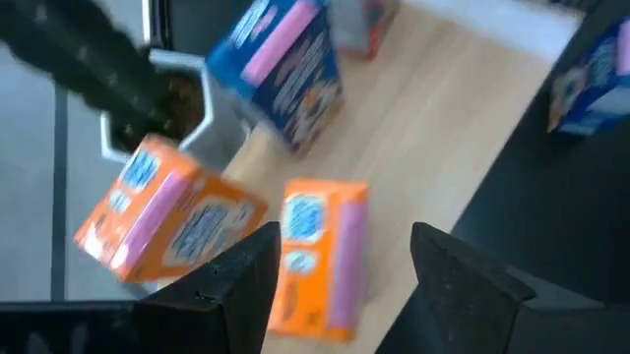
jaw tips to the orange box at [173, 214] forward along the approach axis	58mm
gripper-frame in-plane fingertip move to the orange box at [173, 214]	88mm to the left, 21mm down
